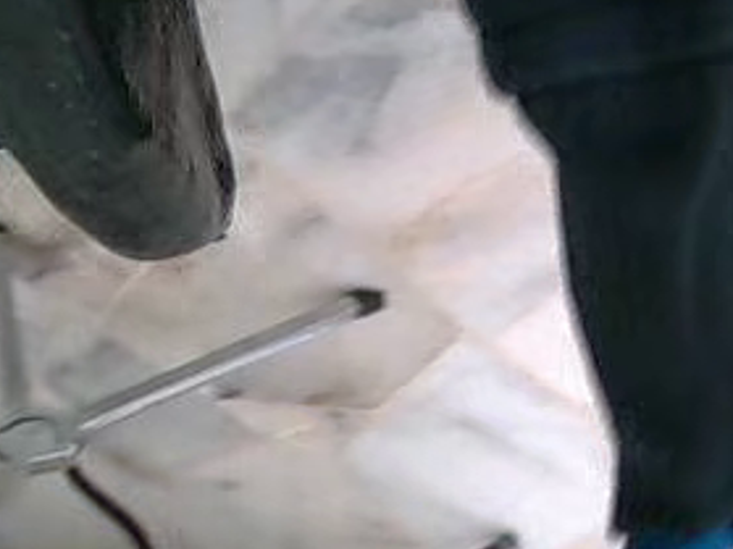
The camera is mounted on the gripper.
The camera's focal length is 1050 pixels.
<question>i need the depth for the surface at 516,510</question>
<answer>about 119.2 centimetres</answer>
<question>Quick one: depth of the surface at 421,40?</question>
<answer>about 92.6 centimetres</answer>
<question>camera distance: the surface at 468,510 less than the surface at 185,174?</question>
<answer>no</answer>
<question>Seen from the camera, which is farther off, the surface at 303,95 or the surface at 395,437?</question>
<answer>the surface at 395,437</answer>
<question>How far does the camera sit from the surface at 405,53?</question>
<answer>about 93.8 centimetres</answer>
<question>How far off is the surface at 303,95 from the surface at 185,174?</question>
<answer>about 91.7 centimetres</answer>
